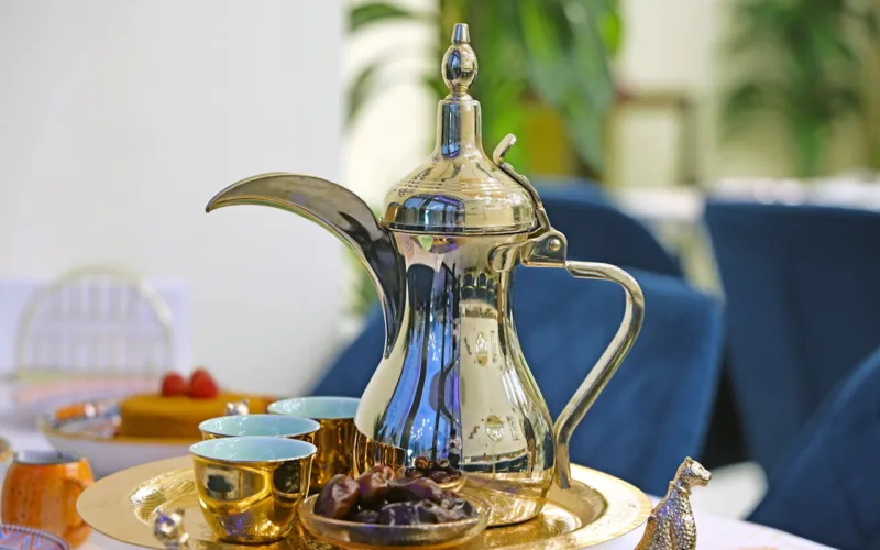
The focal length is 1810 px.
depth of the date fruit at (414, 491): 97.8 cm.
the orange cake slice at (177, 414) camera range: 132.7 cm.
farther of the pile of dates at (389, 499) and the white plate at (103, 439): The white plate.
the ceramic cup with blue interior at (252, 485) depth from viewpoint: 100.8 cm.
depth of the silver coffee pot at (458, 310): 106.2 cm.
